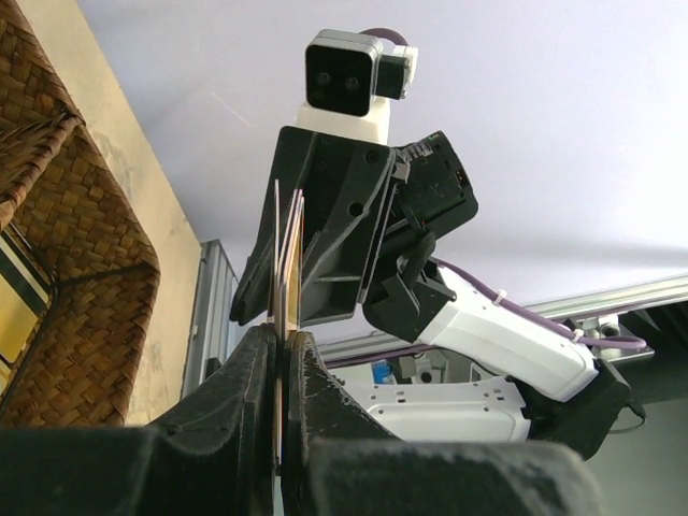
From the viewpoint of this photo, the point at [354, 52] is 259 millimetres away.
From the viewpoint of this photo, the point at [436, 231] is 371 millimetres away.
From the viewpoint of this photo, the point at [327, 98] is 280 millimetres away.
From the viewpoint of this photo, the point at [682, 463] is 2433 millimetres away.
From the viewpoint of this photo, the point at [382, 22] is 501 millimetres away.
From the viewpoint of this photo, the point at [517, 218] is 721 millimetres away.
